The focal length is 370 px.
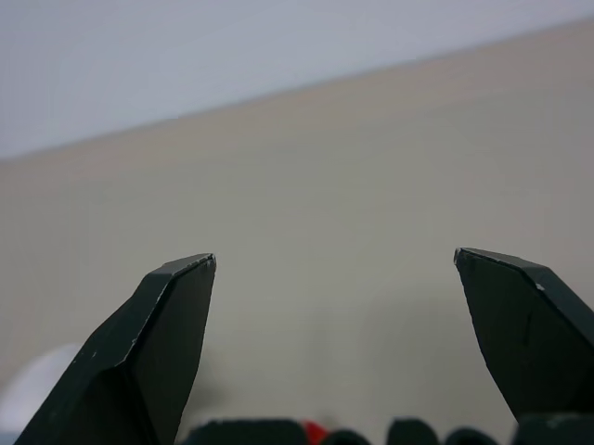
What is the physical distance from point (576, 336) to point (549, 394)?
13 millimetres

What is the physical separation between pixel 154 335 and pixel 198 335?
0.022 metres

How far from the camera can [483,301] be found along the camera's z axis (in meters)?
0.089

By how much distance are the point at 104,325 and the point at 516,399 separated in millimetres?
83

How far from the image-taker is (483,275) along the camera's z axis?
0.090m

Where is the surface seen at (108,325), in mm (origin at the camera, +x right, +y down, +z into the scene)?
(-33, 18, 64)

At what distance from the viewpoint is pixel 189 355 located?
8.0 centimetres

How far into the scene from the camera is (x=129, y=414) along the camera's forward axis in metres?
0.062

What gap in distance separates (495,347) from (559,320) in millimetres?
21

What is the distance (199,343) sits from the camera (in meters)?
0.087

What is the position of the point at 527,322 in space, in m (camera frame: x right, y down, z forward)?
(0.047, 0.020, 0.072)

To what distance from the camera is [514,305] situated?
0.251ft

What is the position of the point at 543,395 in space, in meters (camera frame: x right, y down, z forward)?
(0.047, 0.033, 0.068)

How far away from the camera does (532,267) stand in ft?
0.252

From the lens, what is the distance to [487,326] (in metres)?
0.086

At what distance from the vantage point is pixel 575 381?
0.062 metres
